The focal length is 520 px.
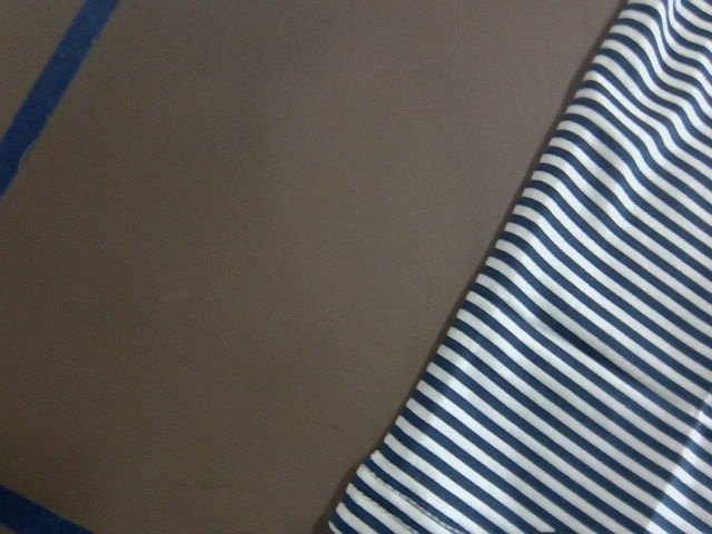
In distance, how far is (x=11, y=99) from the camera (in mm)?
168

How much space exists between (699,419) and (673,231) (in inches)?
2.44

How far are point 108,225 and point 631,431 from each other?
0.589 ft

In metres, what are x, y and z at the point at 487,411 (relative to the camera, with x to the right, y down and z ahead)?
(0.041, 0.044, 0.163)

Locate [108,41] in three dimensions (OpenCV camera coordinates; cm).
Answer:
(-8.2, -7.5, 17.0)

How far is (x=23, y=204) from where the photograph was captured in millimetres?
164

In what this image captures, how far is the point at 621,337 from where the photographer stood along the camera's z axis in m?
0.17

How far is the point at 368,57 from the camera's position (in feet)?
0.56

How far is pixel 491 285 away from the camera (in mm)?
166

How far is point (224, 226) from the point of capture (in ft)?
0.54

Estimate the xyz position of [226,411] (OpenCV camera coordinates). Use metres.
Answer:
(-0.040, 0.044, 0.160)

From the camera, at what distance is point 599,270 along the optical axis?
0.17m

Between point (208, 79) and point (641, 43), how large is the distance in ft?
0.48

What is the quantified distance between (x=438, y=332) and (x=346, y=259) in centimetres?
3.7

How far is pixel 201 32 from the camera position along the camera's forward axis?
0.562 ft

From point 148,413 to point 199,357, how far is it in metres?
0.02

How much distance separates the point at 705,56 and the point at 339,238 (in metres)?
0.14

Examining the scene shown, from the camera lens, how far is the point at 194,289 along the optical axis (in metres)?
0.16
